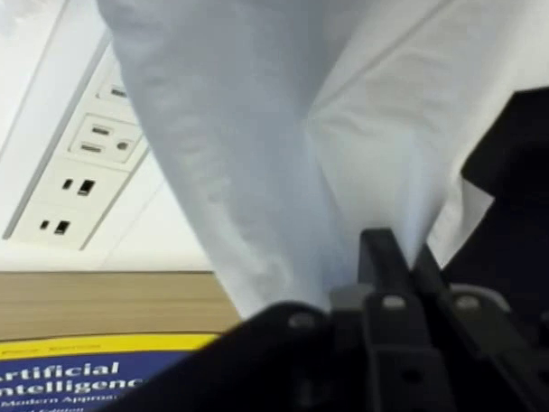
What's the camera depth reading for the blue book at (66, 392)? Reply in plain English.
Depth: 437 mm.

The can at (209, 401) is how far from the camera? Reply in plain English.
I can't answer that: there isn't a can in the photo.

